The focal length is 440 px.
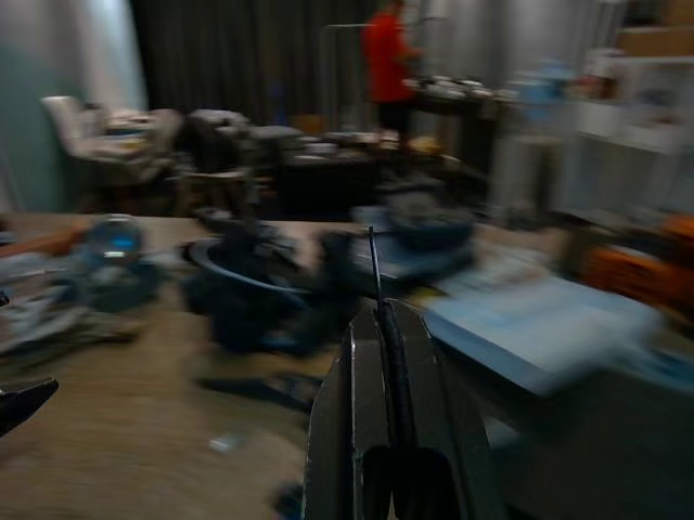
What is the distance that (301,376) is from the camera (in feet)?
1.163

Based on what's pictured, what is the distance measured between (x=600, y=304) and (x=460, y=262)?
14.5cm

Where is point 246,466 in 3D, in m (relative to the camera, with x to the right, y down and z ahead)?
(-0.066, 0.146, 0.302)

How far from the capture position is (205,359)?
41.8 centimetres

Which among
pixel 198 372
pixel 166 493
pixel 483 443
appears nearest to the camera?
pixel 483 443

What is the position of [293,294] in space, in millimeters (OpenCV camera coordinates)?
(-44, 34, 389)

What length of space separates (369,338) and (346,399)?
1.6cm

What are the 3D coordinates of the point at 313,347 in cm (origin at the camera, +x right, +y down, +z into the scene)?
(-2.4, 7.7, 36.9)

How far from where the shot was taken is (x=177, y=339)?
0.452 m

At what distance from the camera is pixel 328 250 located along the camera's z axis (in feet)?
1.250

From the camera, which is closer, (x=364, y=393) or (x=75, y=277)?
(x=364, y=393)

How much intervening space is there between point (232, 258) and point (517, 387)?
0.844 ft

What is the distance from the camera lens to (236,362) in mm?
408

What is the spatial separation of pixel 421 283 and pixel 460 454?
0.401 meters

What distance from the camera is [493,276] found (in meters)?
0.494

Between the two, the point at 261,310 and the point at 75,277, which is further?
the point at 75,277

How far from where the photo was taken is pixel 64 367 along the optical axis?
416 millimetres

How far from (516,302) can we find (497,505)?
0.367 meters

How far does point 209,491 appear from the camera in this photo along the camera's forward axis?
11.27 inches

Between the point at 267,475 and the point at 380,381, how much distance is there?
0.258m

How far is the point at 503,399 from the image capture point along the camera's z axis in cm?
28.8

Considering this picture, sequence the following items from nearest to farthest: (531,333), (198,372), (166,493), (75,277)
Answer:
(166,493) → (531,333) → (198,372) → (75,277)
